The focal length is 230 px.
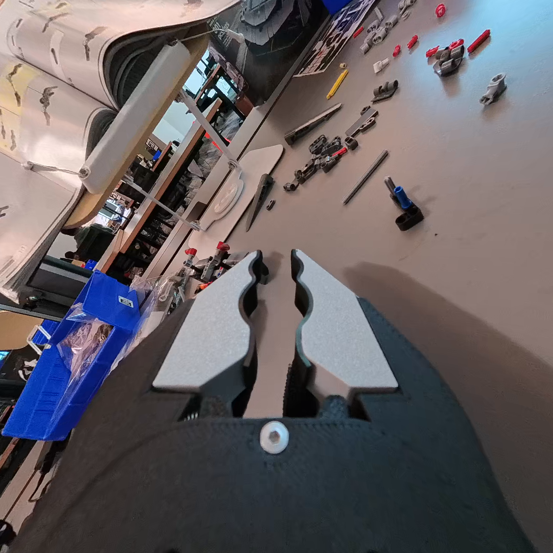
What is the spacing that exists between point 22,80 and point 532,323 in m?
0.52

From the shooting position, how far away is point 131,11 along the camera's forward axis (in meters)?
0.29

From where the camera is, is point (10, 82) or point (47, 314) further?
point (47, 314)

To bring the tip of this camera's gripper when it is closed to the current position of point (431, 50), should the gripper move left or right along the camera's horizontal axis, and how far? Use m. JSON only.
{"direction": "right", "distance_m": 0.142}

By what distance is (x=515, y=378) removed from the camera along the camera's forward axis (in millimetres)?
92

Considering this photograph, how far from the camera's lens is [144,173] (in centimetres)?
272.4

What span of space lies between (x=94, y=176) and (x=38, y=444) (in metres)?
0.81

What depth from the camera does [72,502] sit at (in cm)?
4.3

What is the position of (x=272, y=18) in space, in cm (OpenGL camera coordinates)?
(-0.8, 55.7, -50.0)

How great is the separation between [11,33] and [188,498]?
533 mm

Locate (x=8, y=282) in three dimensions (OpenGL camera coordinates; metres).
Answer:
(-0.304, -0.007, -0.263)

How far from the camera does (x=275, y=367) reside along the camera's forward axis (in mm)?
180

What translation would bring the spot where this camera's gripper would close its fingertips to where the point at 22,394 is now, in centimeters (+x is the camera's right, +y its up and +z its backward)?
(-45.1, -22.4, -26.0)

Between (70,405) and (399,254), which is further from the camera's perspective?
(70,405)

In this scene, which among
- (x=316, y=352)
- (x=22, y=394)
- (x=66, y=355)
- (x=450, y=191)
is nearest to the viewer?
(x=316, y=352)

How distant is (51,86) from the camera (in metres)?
0.27

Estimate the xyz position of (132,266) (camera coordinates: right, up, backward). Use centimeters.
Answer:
(-111.6, 7.7, -179.6)

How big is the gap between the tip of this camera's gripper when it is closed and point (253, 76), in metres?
0.60

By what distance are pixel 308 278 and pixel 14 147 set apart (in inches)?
16.60

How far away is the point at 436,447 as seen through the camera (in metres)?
0.05

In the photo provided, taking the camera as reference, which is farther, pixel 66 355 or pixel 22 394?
pixel 66 355

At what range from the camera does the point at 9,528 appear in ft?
1.25

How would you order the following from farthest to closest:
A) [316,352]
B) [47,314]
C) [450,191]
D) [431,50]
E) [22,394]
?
[47,314], [22,394], [431,50], [450,191], [316,352]

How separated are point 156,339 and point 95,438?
2.8cm

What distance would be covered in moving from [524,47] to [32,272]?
19.69 inches

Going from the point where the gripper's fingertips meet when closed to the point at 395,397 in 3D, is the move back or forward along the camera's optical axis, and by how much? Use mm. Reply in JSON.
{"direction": "back", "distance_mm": 91}

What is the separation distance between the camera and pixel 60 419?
363 millimetres
